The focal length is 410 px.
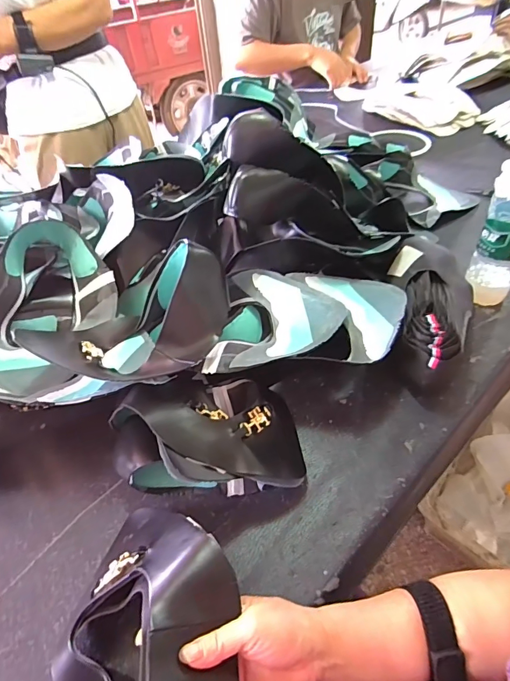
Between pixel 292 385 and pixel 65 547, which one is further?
pixel 292 385

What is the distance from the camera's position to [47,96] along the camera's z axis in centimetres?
93.4

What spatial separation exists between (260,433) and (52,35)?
0.958 metres

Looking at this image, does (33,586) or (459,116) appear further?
(459,116)

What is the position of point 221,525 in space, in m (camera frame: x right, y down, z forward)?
(-0.034, 0.189, 0.421)

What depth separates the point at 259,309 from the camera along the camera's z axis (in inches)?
22.02

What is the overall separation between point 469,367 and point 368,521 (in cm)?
25.3

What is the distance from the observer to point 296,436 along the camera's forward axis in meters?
0.475

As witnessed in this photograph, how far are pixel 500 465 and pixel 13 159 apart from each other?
2820 mm

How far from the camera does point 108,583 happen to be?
0.354 meters

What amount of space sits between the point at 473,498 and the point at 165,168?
3.418 ft

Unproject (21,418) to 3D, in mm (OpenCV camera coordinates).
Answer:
(-307, 103, 543)

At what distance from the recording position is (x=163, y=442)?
0.378 meters

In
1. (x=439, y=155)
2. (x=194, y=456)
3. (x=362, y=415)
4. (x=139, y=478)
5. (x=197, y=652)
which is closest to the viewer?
(x=197, y=652)

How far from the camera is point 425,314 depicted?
0.508 metres

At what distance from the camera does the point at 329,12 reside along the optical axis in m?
1.424

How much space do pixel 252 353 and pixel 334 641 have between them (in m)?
0.265

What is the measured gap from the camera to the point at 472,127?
3.615ft

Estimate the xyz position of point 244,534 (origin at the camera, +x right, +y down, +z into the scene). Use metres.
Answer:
(-0.010, 0.195, 0.413)

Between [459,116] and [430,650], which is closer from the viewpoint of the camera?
[430,650]

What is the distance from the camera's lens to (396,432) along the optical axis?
0.478 meters

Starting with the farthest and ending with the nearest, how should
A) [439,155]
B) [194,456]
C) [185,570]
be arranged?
[439,155], [194,456], [185,570]

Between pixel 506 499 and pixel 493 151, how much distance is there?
0.877 m
